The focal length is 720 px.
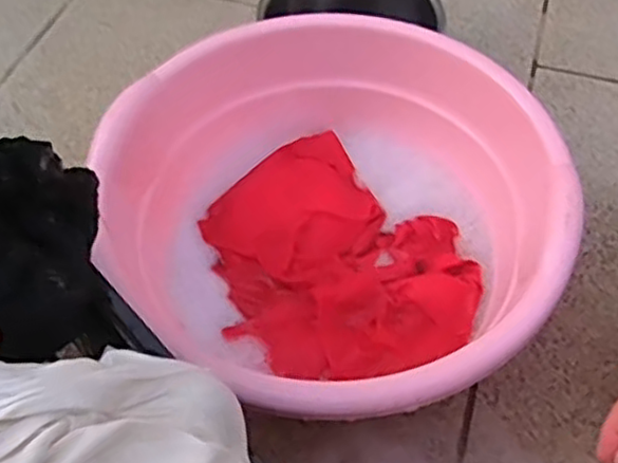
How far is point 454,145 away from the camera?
697mm

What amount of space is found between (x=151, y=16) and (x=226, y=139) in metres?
0.313

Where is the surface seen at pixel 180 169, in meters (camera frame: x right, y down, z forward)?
(-0.122, -0.059, 0.687)

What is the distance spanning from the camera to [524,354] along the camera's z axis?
25.81 inches

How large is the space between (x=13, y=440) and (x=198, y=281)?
0.426 meters

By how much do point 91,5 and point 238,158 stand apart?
0.384 meters

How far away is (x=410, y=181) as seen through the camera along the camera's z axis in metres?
0.740

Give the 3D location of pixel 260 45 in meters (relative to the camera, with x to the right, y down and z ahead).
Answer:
(-0.045, -0.173, 0.670)

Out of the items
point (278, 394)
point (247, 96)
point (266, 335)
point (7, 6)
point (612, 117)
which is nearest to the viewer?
point (278, 394)

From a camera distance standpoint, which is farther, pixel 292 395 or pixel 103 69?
pixel 103 69

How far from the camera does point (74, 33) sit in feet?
3.039

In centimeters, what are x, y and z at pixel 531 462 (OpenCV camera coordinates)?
(18.4, 19.0, 59.6)

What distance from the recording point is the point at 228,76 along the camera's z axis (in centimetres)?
67.5

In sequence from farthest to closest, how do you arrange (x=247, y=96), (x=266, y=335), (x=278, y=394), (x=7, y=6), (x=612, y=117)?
(x=7, y=6) > (x=612, y=117) > (x=247, y=96) > (x=266, y=335) > (x=278, y=394)

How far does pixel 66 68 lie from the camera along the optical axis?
89.3 centimetres

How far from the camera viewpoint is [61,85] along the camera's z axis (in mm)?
877

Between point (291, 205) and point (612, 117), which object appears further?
point (612, 117)

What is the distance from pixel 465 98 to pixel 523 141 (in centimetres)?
7.1

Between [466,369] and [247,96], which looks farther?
[247,96]

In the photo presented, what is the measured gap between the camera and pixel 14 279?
0.345m

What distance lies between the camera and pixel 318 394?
47.9cm

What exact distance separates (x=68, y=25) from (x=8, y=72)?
98 mm

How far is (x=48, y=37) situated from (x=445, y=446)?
2.287 ft
